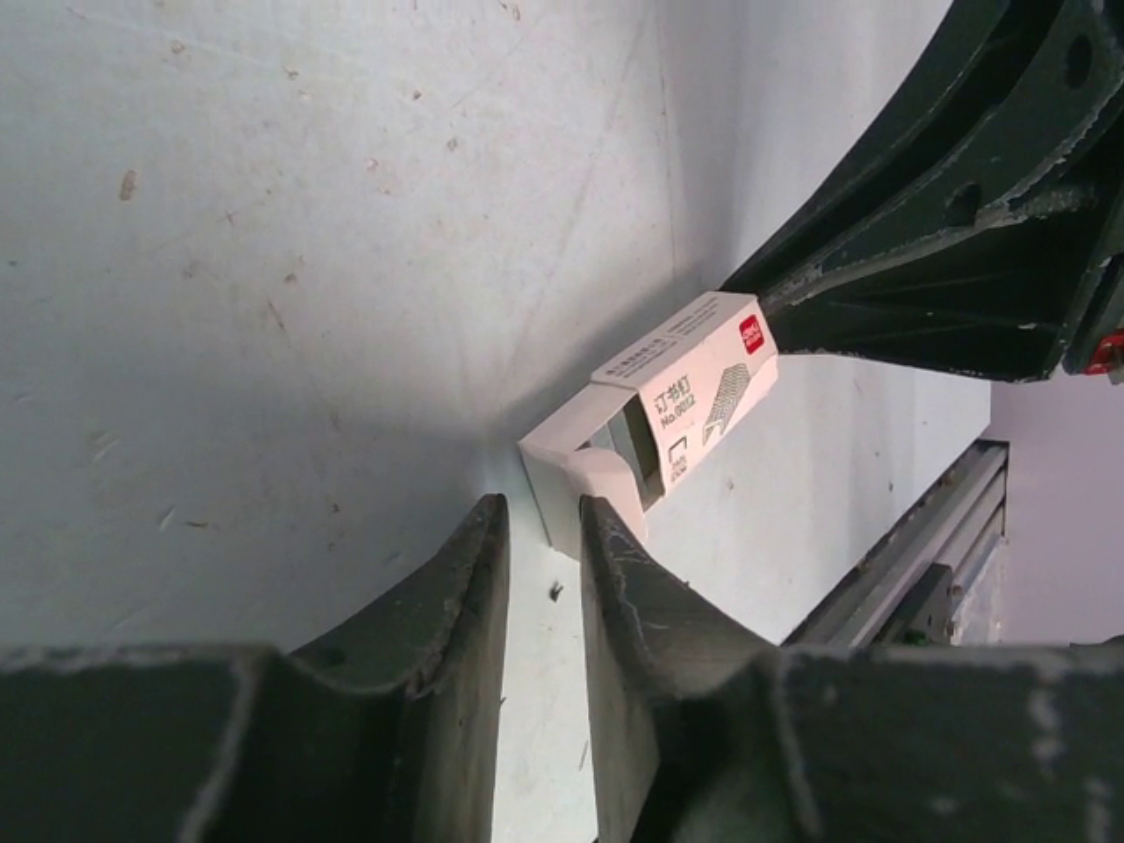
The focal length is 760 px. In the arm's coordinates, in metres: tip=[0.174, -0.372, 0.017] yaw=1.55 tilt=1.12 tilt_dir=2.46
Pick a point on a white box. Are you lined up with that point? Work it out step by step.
White box: at (615, 448)
Spot straight below the gripper: (503, 508)
Error right in the image ≈ 0.018 m
Error up in the image ≈ 0.012 m
Image right, in the arm's axes = (cos(yaw), sin(yaw)) = (cos(1.55), sin(1.55)) = (0.021, 1.000)
Image up, in the arm's axes = (-sin(yaw), cos(yaw)) = (-1.000, 0.021)
Move = error right × image right + error up × image up = 0.018 × (0.021, 1.000) + 0.012 × (-1.000, 0.021) = (-0.012, 0.018) m
Target = tip + move = (0.174, -0.372) + (-0.012, 0.018) = (0.162, -0.354) m
Length of the move = √((-0.012)² + 0.018²) = 0.022 m
Lined up (within 0.02 m)? 0.022 ≥ 0.02, so no
